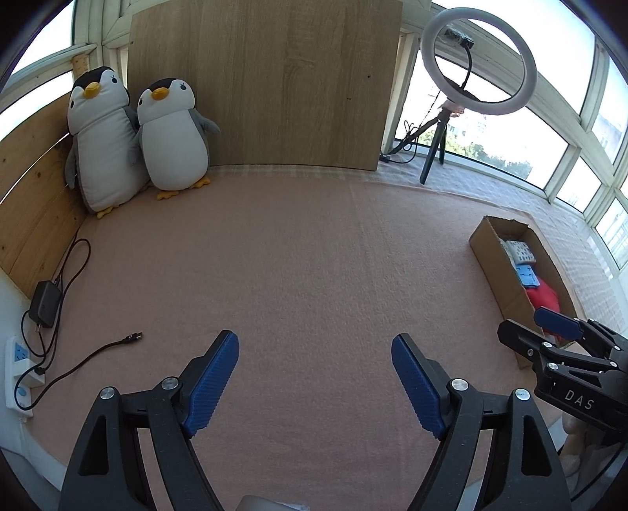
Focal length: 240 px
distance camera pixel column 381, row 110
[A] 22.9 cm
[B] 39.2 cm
[B] 39.2 cm

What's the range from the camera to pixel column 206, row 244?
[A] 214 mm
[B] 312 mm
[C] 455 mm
[B] 312 mm

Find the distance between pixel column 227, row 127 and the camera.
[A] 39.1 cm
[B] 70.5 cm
[A] 39.1 cm

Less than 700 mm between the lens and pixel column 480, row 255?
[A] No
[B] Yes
[B] Yes

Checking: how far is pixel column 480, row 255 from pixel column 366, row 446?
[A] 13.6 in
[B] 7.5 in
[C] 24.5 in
[A] 13.6 in

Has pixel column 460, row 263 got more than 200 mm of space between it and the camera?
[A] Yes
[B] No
[A] Yes

